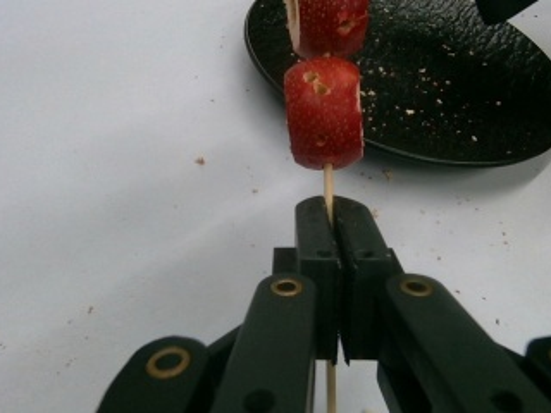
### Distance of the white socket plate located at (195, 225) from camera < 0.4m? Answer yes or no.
This image doesn't seem to have a white socket plate in it.

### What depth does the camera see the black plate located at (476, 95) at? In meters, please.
0.234m

